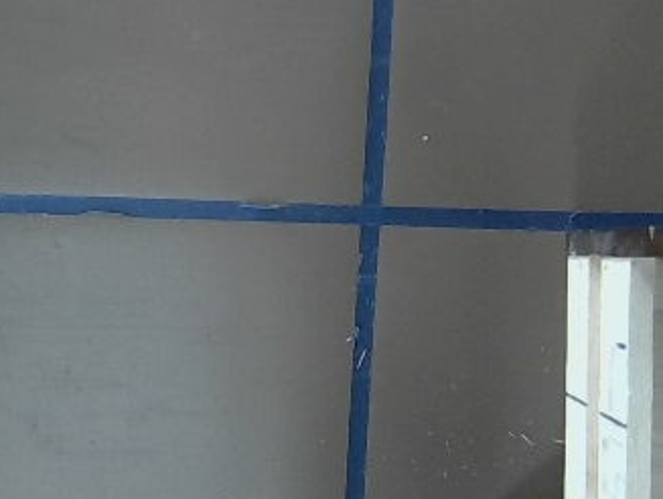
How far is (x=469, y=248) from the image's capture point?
1.573 feet

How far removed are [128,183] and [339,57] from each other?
11.9 cm

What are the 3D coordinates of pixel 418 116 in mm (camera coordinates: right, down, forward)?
(42, -64, 471)

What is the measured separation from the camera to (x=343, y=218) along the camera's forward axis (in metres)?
0.473

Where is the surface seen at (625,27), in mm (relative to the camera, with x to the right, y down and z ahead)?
(139, -105, 474)

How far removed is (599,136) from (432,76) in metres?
0.086

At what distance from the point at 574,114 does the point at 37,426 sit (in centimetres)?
30.9

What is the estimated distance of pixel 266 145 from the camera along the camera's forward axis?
18.35 inches

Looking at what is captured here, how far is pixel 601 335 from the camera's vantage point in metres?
0.343

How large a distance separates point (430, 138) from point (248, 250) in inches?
4.10

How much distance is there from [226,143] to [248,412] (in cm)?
13.7

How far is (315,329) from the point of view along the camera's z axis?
1.567ft

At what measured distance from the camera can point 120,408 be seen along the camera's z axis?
474 millimetres

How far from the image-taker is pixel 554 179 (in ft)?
1.571

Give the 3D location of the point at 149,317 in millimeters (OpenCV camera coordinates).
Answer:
(-92, 34, 470)

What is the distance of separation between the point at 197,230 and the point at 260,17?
107mm

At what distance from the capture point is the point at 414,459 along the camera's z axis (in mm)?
489

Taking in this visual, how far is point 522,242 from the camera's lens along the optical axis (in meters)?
0.481
